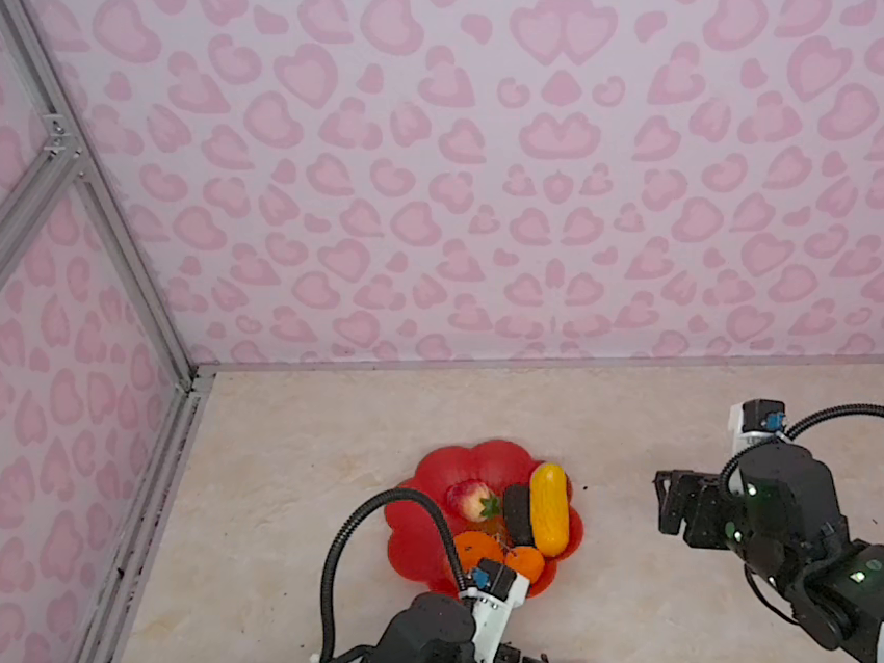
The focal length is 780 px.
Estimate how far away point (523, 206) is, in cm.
105.9
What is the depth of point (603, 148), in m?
1.000
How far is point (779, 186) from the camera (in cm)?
104.1
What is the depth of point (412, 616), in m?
0.606
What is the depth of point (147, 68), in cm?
91.0
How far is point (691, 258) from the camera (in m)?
1.124
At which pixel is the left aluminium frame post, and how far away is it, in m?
(62, 124), 0.922 m
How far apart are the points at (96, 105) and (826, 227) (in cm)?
96.2
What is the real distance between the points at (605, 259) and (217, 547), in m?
0.668
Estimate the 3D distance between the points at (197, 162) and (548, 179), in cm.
45.3
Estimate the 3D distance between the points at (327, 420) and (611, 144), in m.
0.564
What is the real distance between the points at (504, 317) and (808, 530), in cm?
70.4
